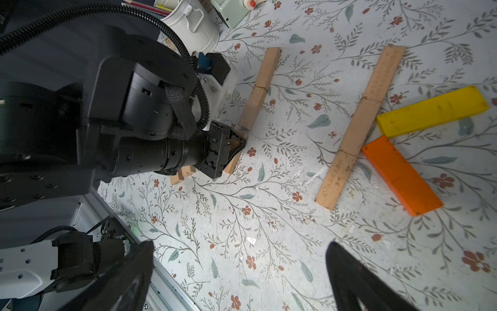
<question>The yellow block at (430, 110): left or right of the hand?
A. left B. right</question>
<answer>B</answer>
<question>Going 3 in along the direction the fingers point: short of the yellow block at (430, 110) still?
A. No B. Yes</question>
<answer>B</answer>
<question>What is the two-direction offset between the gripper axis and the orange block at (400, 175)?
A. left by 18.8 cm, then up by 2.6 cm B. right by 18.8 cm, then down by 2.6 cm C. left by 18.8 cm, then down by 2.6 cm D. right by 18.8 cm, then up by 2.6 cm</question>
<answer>B</answer>
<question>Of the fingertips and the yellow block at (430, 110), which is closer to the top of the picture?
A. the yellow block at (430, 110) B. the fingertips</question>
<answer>A</answer>
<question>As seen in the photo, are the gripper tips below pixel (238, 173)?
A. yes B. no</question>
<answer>A</answer>
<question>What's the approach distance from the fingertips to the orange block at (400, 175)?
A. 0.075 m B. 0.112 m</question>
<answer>B</answer>
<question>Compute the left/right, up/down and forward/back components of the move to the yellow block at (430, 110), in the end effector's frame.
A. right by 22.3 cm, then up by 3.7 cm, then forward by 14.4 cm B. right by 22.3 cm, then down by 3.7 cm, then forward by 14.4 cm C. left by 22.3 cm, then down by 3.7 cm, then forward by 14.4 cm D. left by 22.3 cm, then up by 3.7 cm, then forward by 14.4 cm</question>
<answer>A</answer>
